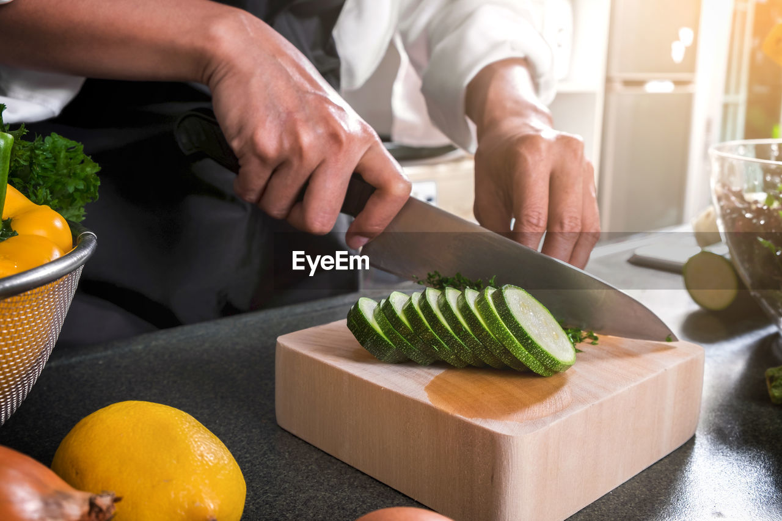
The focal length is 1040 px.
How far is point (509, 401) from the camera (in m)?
0.52
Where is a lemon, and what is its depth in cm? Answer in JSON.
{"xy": [153, 464], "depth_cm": 44.4}
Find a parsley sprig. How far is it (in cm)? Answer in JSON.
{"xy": [453, 281], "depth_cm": 62.5}
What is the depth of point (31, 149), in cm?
54.3
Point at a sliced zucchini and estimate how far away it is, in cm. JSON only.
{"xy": [534, 328], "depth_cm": 53.9}
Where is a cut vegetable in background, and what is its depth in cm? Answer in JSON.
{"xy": [711, 281], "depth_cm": 78.1}
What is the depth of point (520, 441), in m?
0.48
